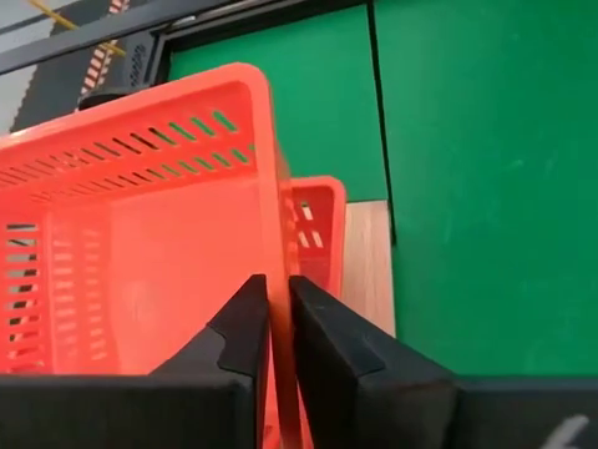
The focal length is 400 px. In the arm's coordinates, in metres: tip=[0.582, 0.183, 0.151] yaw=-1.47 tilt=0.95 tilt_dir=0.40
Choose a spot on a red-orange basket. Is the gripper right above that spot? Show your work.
Red-orange basket: pixel (91, 251)
Spot straight below the gripper: (358, 385)
Gap right in the picture ≈ -0.110 m
Gap up in the picture ≈ 0.055 m
Picture right, in the arm's axes = (cos(yaw), sin(yaw)) = (cos(-1.47), sin(-1.47)) = (0.101, -0.995)
Picture up, in the arm's axes = (-sin(yaw), cos(yaw)) = (0.995, 0.101)
Move = gap right × picture right + gap up × picture up = -0.110 × (0.101, -0.995) + 0.055 × (0.995, 0.101) = (0.044, 0.115) m
Target = tip + move = (0.582, 0.183) + (0.044, 0.115) = (0.626, 0.298) m
Length of the move = √(0.044² + 0.115²) = 0.123 m
Lined up (within 0.02 m)? 0.123 ≥ 0.02, so no
